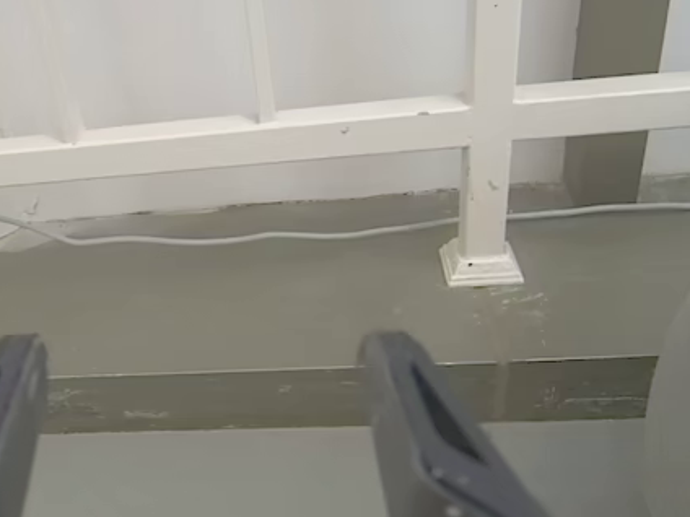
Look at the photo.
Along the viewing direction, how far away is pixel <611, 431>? 30 in
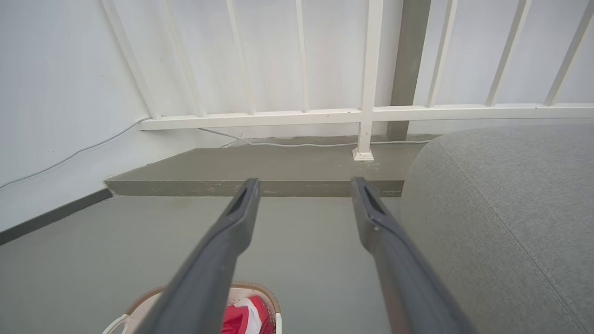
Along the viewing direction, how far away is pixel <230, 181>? 32 in
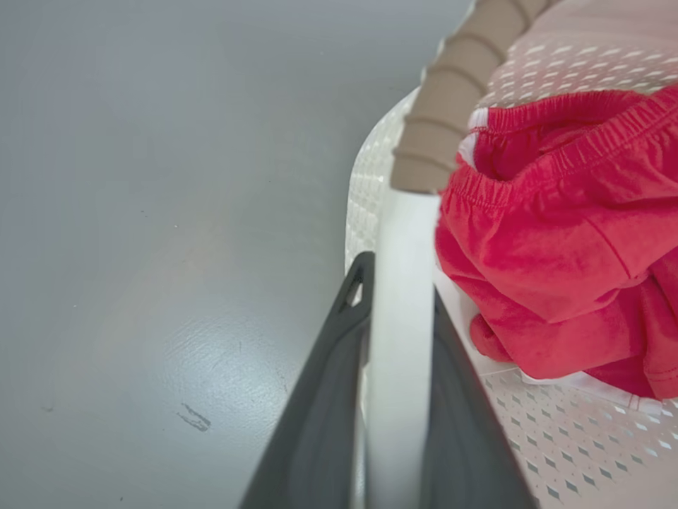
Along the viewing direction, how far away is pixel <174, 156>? 8 in
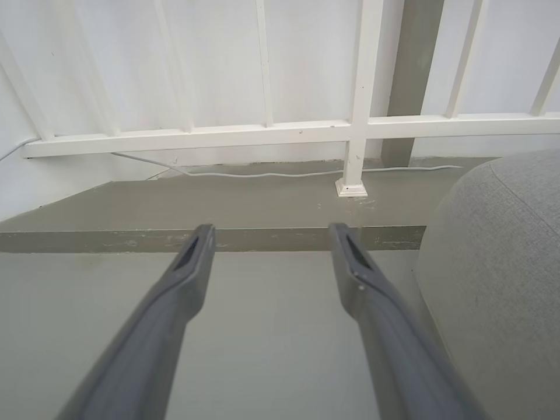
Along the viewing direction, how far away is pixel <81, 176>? 32 in
